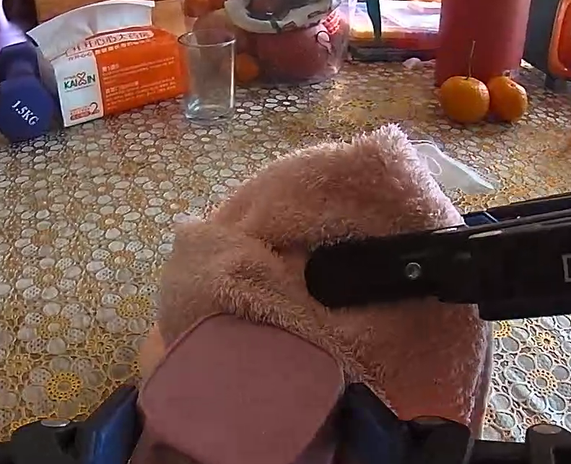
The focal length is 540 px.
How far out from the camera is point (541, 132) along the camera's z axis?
0.525m

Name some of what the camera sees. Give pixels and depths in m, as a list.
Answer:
- mauve cup (241,397): 0.132 m

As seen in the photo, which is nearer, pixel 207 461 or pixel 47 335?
pixel 207 461

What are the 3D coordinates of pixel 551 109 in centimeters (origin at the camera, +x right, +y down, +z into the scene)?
(31.8, -14.9, 57.9)

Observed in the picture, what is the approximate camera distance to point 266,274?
16.0 cm

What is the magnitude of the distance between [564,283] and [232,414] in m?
0.083

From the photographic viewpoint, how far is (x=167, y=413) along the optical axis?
127 millimetres

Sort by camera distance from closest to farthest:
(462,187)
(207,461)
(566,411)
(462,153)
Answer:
(207,461)
(566,411)
(462,187)
(462,153)

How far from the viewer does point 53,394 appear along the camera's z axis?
0.837ft

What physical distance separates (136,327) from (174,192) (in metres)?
0.139

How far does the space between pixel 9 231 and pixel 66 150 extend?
0.120 m

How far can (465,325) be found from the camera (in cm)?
14.5

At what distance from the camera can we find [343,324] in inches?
6.10

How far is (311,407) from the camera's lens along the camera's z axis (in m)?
0.130

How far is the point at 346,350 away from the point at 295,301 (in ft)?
0.068

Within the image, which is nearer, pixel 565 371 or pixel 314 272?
pixel 314 272

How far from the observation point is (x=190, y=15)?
56.8 centimetres

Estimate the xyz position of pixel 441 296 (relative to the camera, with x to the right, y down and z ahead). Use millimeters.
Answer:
(39, 16, 132)
